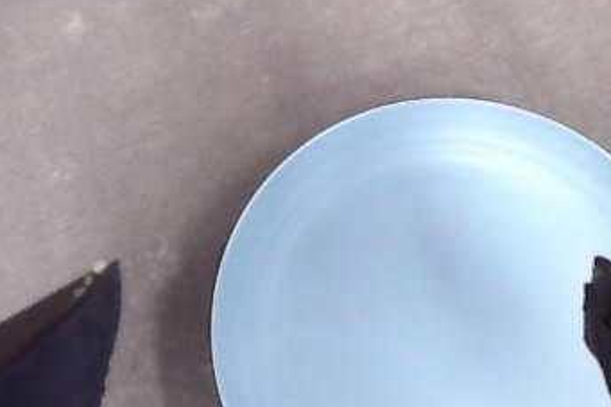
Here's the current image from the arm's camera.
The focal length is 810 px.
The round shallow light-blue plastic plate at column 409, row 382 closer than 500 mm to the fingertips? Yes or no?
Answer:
yes
